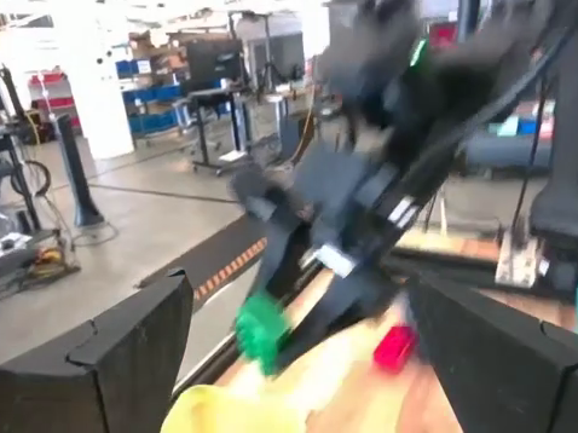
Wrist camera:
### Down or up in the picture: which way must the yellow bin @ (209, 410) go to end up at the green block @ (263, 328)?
up

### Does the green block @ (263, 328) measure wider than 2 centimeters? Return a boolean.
true

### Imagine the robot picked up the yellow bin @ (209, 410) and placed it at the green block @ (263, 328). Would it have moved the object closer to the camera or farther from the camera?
closer

